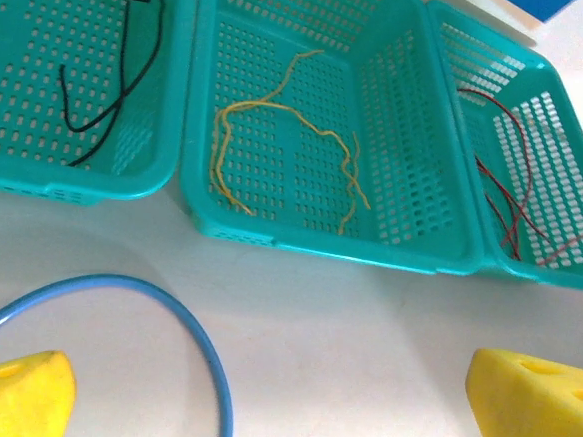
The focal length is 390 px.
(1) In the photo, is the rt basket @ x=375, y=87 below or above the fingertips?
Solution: above
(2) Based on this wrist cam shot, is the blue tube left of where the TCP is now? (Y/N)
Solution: Y
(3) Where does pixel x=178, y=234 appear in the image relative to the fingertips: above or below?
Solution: above
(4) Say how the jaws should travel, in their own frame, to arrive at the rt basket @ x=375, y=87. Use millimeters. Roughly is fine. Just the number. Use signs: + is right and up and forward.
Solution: (130, 16, 430)
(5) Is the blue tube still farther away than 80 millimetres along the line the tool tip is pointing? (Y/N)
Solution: Y
